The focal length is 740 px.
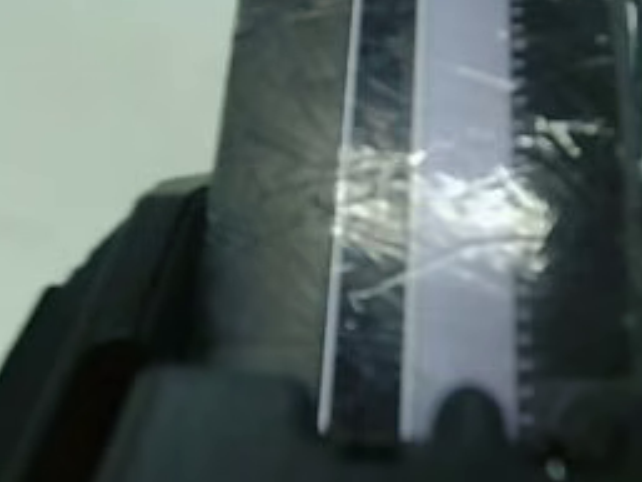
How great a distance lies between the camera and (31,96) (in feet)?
0.525

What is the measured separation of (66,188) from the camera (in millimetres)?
150

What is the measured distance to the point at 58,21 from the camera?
0.568 ft

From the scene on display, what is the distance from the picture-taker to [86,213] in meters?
0.147

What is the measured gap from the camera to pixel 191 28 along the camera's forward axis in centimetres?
18.2

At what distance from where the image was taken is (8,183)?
147 mm

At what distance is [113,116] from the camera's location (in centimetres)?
16.2
